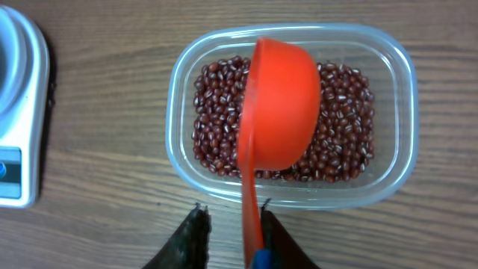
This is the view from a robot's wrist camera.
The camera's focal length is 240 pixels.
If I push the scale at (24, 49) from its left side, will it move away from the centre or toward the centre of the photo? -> toward the centre
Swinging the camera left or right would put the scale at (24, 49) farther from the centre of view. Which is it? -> right
